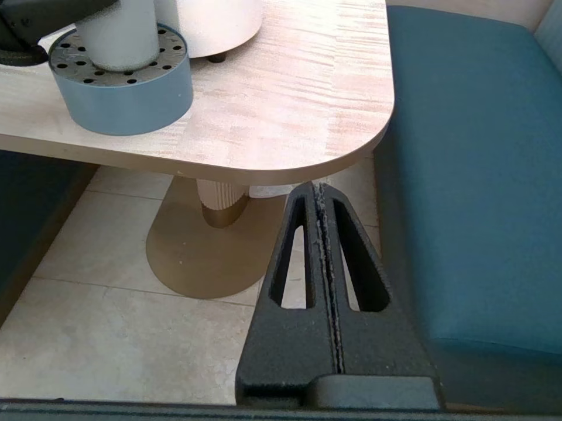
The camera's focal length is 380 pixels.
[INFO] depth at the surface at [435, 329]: 57 cm
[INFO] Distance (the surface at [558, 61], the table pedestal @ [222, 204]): 105 cm
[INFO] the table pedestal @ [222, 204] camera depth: 112 cm
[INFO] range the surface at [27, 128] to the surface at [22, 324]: 85 cm
